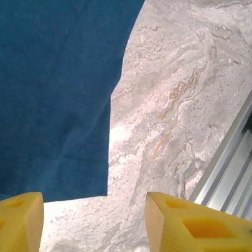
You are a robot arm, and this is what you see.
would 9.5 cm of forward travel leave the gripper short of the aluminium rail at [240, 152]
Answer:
yes
